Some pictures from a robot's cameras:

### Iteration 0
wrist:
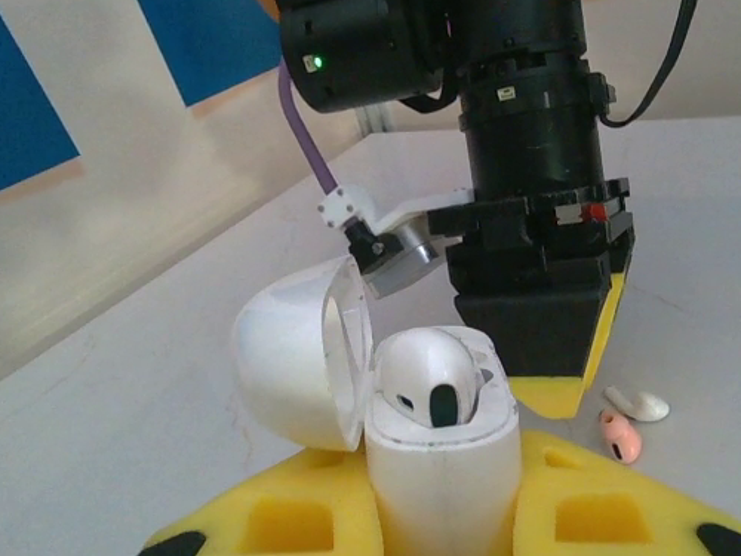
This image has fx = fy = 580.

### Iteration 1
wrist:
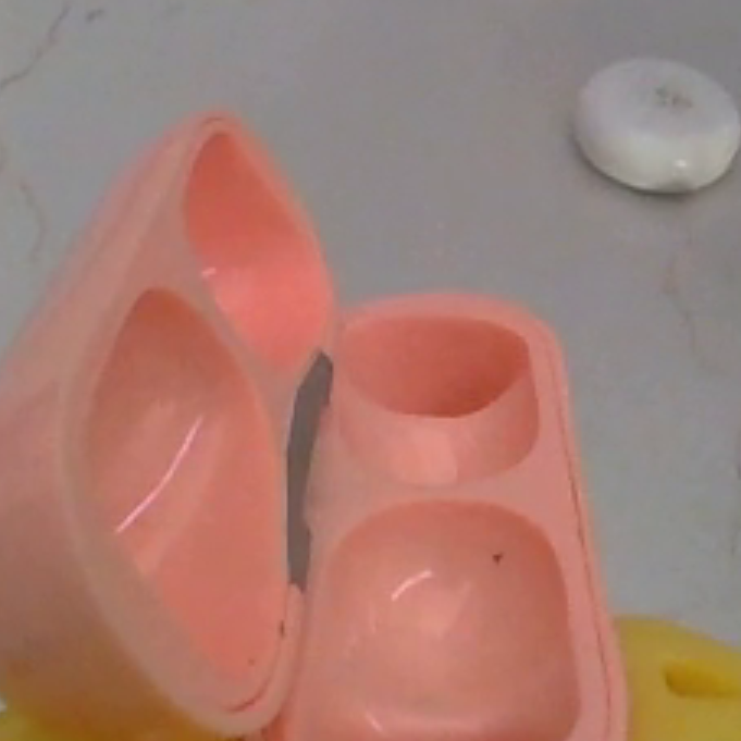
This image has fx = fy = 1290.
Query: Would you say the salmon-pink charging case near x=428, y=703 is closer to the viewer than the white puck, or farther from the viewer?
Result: closer
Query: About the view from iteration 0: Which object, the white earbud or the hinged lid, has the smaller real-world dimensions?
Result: white earbud
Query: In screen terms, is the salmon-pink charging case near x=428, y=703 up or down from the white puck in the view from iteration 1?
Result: down
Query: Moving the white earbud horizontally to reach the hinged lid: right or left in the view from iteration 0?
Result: left
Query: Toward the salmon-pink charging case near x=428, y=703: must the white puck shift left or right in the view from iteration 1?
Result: left
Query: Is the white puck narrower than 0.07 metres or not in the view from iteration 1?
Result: yes
